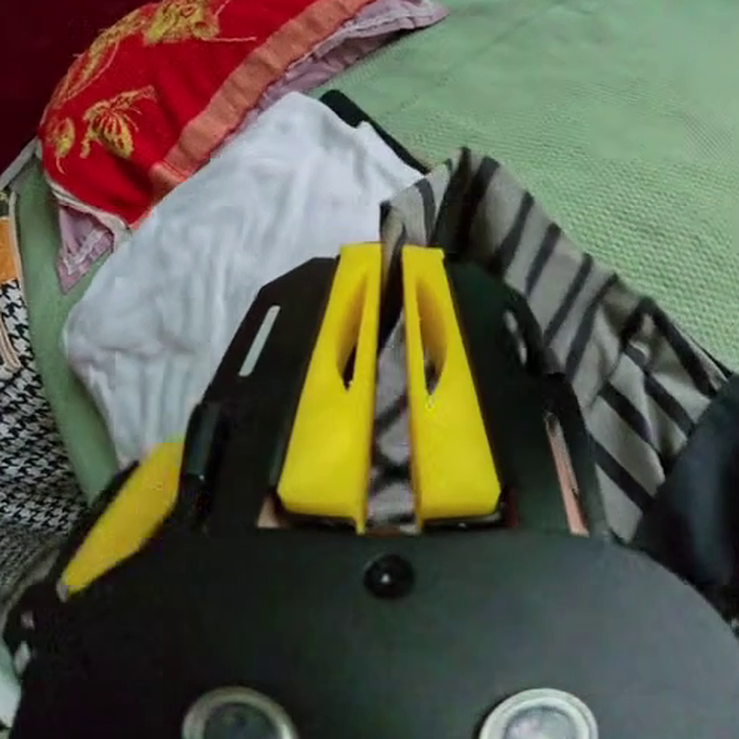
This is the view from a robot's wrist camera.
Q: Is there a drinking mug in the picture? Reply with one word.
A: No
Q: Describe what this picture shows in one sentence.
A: A black gripper with yellow fingers is held over several pieces of cloth, including red, white and striped ones, lying on a green textured cover.
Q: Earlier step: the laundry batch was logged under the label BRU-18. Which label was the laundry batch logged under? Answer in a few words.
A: BRU-18
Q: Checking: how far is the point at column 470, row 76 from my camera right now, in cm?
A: 43.3
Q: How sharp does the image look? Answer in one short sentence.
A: The image is somewhat soft and blurry.
